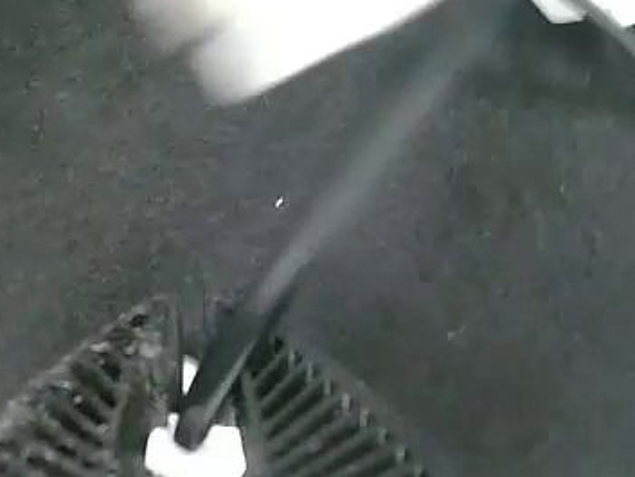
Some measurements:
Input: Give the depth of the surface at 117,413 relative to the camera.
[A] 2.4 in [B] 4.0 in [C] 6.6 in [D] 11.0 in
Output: [B]
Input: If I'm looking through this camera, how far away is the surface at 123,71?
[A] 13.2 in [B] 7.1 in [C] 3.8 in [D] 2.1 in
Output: [B]
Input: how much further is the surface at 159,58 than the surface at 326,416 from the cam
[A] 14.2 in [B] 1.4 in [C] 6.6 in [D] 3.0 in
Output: [D]
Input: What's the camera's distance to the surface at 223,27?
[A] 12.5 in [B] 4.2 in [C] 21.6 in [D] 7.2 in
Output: [D]
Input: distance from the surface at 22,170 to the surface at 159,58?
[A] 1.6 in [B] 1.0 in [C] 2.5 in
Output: [A]
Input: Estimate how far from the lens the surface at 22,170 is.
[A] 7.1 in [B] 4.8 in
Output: [A]
